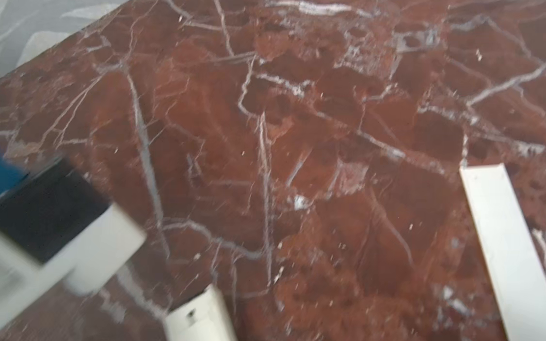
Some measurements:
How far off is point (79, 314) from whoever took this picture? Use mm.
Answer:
230 millimeters
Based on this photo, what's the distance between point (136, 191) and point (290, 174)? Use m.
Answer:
0.125 meters
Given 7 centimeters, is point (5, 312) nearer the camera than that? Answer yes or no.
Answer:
no
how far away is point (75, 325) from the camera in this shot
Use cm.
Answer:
22.7 centimeters
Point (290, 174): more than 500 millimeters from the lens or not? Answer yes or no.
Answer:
no
